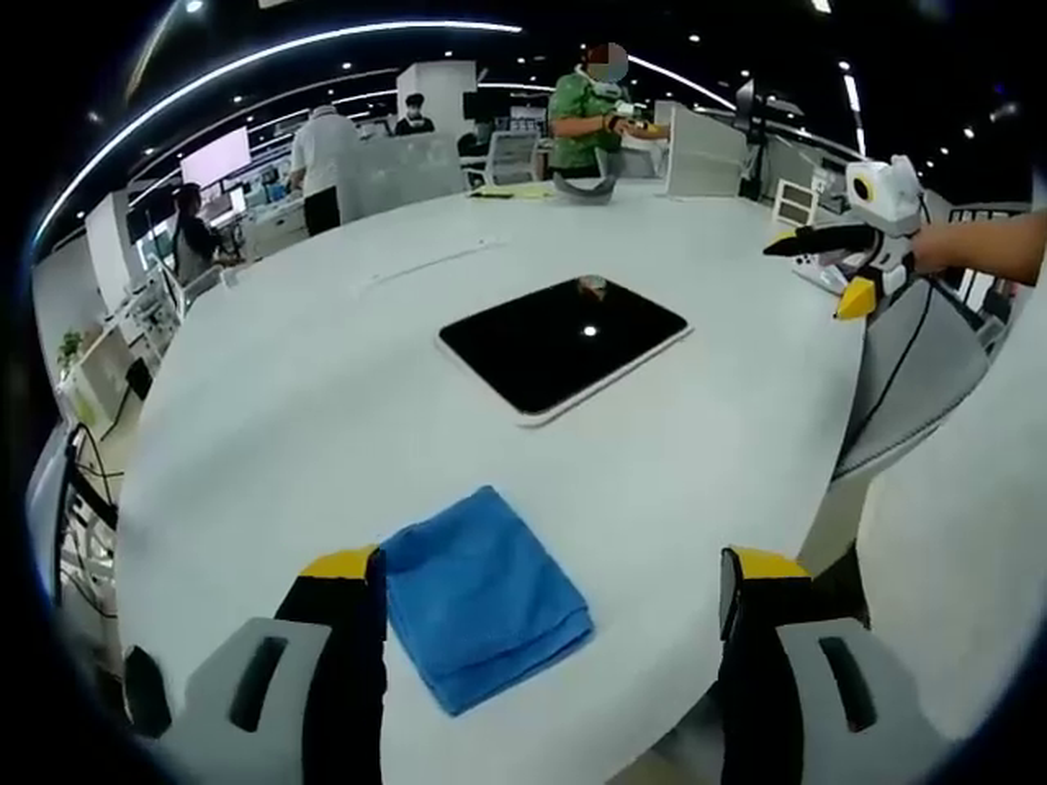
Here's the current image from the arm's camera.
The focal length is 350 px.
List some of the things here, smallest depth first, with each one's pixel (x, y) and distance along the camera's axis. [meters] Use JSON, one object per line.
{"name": "blue cloth", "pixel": [480, 607], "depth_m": 0.154}
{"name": "black tablet", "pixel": [545, 350], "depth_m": 0.319}
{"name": "gray office chair", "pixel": [627, 162], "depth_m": 1.418}
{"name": "gray office chair", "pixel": [511, 157], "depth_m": 2.479}

